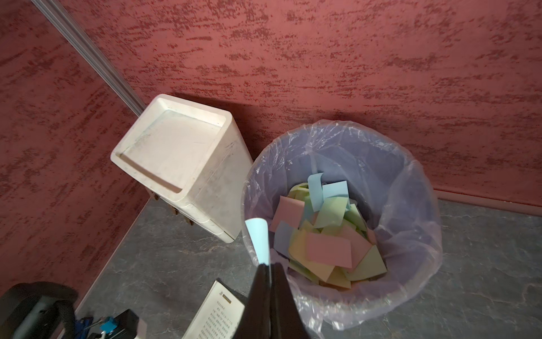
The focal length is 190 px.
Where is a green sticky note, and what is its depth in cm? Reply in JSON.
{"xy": [334, 207], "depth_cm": 36.7}
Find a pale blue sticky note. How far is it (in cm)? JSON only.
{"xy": [315, 179], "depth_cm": 38.8}
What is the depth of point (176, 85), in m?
0.522
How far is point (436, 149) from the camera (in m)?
0.401
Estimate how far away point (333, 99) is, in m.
0.390
